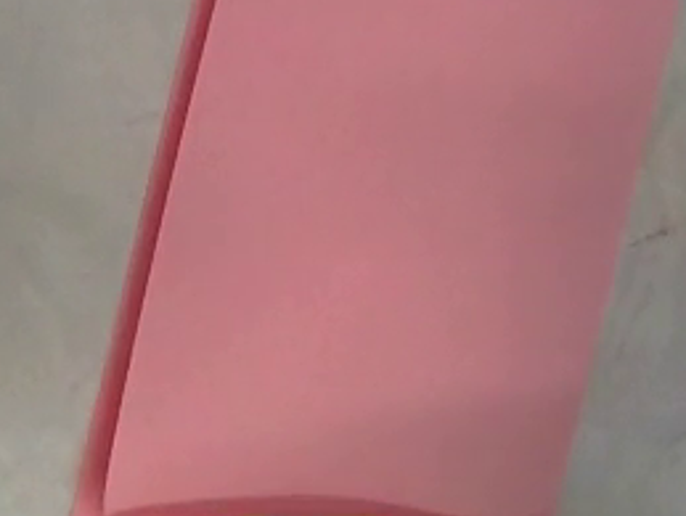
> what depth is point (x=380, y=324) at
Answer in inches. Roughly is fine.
6 inches.
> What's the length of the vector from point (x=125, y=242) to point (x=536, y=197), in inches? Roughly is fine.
3 inches.
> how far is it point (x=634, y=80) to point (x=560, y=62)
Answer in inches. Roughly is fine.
1 inch.
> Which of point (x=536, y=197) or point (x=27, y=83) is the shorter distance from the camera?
Point (x=27, y=83).
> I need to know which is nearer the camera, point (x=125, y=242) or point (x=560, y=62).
Point (x=125, y=242).
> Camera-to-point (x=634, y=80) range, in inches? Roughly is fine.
8 inches.
